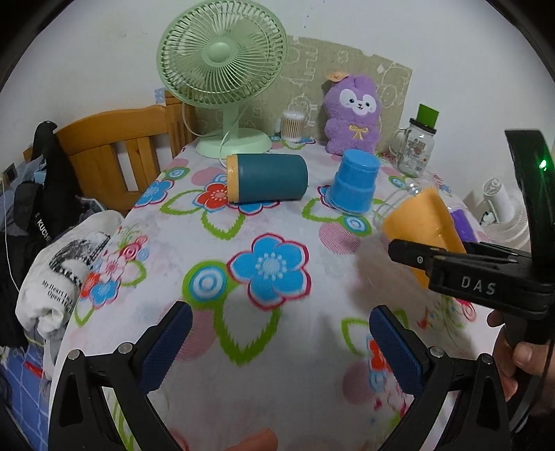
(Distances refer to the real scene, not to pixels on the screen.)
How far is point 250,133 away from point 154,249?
1.188 feet

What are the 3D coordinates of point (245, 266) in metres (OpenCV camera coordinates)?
(-0.035, 0.025, 0.218)

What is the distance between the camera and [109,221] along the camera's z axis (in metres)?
0.424

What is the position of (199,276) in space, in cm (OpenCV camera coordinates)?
(-8.0, 3.5, 20.3)

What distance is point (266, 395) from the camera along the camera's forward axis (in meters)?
0.132

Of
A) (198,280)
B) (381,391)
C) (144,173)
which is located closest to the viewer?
(381,391)

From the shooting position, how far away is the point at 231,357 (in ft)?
0.499

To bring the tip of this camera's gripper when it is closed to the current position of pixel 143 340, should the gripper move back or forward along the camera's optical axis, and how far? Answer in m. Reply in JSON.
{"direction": "back", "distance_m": 0.062}

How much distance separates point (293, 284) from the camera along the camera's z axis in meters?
0.208

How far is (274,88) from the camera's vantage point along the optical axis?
1.426 feet

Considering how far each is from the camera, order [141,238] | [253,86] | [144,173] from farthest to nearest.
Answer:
[144,173] > [253,86] > [141,238]

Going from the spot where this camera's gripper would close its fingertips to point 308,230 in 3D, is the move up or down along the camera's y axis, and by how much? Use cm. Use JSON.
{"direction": "up", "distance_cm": 4.9}

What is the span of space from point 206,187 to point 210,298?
19.7cm

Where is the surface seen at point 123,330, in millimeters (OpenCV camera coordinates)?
(-147, 83, 149)

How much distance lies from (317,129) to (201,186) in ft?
1.205

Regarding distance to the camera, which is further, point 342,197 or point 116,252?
point 342,197

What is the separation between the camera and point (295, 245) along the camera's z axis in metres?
0.245

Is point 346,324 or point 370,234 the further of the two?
point 370,234

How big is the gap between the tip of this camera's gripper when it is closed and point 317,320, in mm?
72

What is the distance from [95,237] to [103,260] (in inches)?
10.26

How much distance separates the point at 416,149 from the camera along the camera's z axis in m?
0.393

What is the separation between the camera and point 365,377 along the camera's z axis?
143 mm

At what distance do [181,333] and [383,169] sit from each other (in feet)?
1.658

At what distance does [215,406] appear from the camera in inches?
4.76

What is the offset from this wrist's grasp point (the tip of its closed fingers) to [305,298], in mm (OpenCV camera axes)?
(25, 19, 67)

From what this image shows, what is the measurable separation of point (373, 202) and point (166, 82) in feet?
1.356
